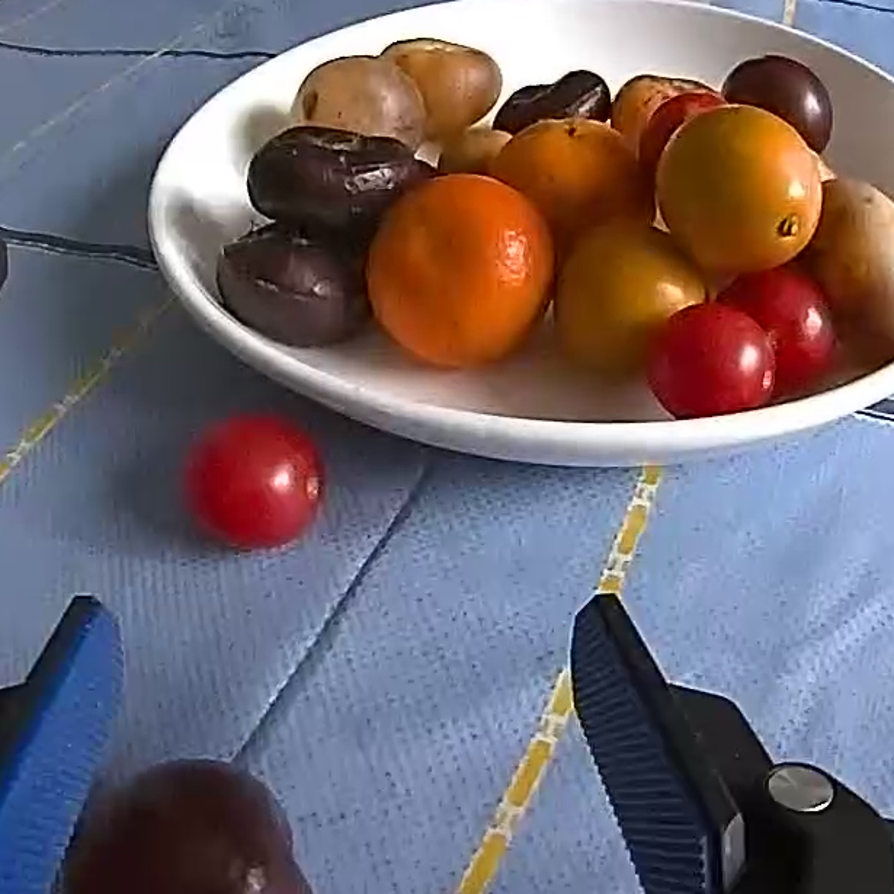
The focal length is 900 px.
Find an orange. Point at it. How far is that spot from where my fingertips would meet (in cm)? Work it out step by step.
Where the fingertips would meet: pixel (359, 632), depth ≈ 12.9 cm
Orange: pixel (461, 256), depth ≈ 20.0 cm
Forward = object depth - fingertip depth = 20.0 - 12.9 = 7.1 cm
Right of the fingertips ≈ 2.4 cm
Down from the fingertips ≈ -6.6 cm
Total distance = √(forward² + right² + down²) = √(7.1² + 2.4² + (-6.6)²) = 10.0 cm
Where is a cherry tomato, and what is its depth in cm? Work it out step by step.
Position in the image: (252, 473)
Edge pixels: (183, 482), (323, 482)
Span in pixels = 323 - 183 = 140 px
True span ≈ 3.1 cm
Depth = focal length × true span / span in pixels = 900 × 3.1 / 140 = 19.9 cm
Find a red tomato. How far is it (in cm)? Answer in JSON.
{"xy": [711, 355], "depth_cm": 17.1}
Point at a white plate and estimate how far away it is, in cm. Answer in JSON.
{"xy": [606, 26], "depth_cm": 33.9}
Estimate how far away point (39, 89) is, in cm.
45.2
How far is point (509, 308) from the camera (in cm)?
20.1
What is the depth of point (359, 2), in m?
0.477
